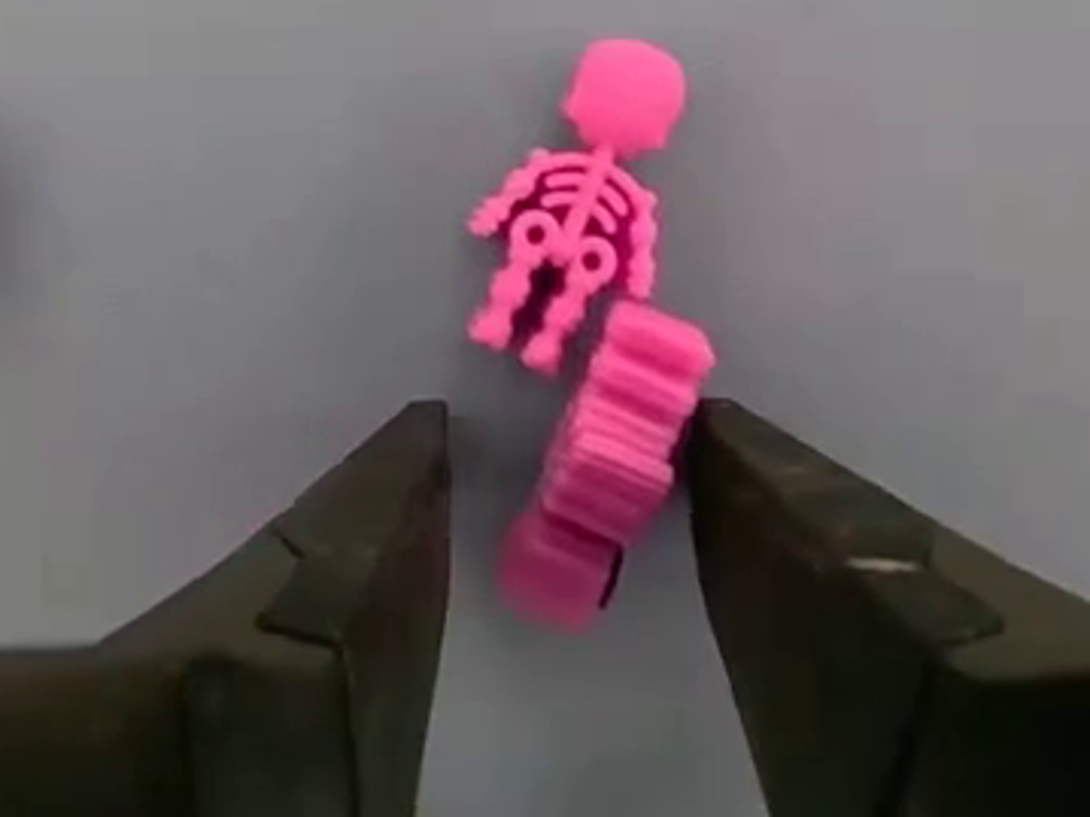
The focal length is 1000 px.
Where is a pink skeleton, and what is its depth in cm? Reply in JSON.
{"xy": [602, 466], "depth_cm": 9.6}
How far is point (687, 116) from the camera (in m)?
0.111
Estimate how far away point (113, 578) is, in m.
0.113
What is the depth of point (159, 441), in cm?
11.2
